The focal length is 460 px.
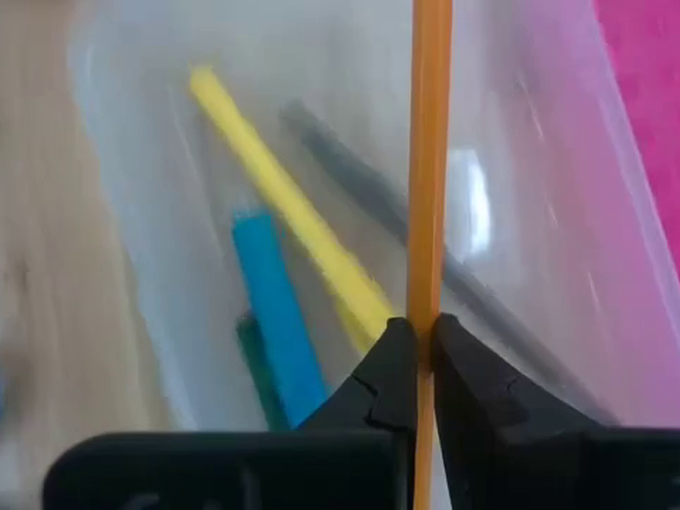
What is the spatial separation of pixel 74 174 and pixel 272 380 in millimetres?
96

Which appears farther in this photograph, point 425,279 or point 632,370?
point 632,370

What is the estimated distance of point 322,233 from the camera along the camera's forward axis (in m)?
0.145

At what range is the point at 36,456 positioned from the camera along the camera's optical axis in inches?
6.31

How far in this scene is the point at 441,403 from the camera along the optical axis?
81mm

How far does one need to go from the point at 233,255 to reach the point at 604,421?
0.135 m

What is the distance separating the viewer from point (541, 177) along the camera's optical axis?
14.8cm

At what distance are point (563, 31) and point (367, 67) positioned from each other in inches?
2.59

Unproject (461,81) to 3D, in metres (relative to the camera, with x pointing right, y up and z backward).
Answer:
(0.041, 0.058, -0.152)

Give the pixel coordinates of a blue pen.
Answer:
(271, 306)

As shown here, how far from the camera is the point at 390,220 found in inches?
5.88

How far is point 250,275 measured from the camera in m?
0.146

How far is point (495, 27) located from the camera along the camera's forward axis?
15.0 centimetres

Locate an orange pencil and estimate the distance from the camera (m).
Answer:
[424, 184], 0.095 m

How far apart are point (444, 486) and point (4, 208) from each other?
174mm

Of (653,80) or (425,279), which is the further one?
(653,80)

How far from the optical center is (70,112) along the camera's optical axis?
16.1cm

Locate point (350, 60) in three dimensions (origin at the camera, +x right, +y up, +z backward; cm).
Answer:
(0.4, 6.5, -15.4)

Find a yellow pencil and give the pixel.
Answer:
[291, 213]

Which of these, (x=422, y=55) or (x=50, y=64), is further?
(x=50, y=64)
